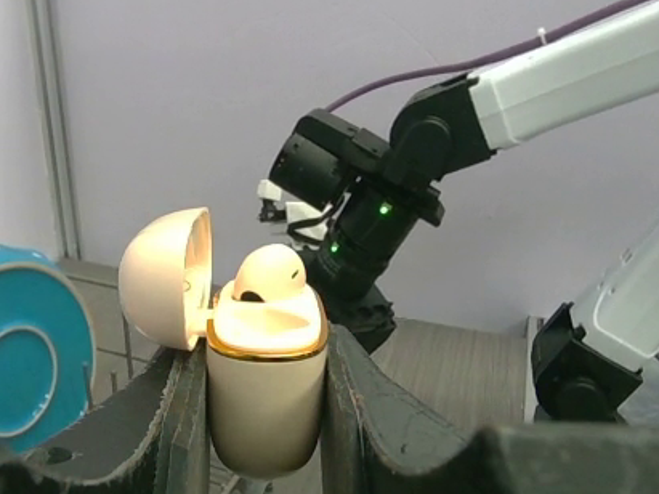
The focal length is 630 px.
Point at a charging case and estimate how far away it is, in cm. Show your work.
Pixel: (266, 347)
Edge pixels: (162, 216), (314, 446)
Span in the image = sqrt((314 - 162)^2 + (446 - 216)^2) = 276 px
Actual span: about 5.0 cm
Depth = focal length * actual span / span in the image = 630 * 5.0 / 276 = 11.4 cm
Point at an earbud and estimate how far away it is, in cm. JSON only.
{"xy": [270, 275], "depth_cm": 12.3}
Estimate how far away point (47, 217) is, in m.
1.009
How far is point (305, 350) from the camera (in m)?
0.108
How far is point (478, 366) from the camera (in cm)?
71.9
